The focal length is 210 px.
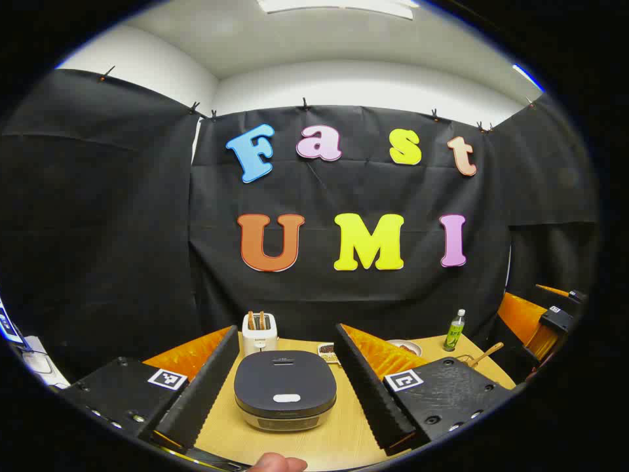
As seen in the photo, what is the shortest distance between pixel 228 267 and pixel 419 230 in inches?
36.16

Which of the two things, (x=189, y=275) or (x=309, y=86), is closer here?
(x=189, y=275)

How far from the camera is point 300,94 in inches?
41.07

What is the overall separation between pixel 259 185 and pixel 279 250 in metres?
0.363

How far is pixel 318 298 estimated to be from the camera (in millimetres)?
871

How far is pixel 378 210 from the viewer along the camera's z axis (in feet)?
3.018

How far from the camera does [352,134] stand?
3.154 feet

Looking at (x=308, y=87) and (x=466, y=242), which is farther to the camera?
(x=308, y=87)

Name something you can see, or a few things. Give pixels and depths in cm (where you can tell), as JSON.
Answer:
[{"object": "green bottle", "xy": [455, 330], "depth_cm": 57.3}, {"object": "wooden spoon handle", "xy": [485, 354]}, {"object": "white toaster-shaped box", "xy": [259, 332], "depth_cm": 55.4}, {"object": "pale button", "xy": [287, 397]}]

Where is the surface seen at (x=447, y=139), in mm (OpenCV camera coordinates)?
(801, -638, 923)

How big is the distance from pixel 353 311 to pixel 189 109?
1500mm

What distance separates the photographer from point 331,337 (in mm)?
847

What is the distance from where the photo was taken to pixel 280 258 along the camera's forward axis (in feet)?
2.998

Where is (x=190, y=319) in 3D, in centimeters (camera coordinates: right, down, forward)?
(-60.1, 47.5, 82.6)

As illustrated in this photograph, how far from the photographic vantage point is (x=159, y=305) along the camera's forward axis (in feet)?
2.222

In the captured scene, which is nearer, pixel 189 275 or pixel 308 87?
pixel 189 275

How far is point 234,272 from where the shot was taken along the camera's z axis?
0.890m

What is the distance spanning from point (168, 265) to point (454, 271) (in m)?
1.362
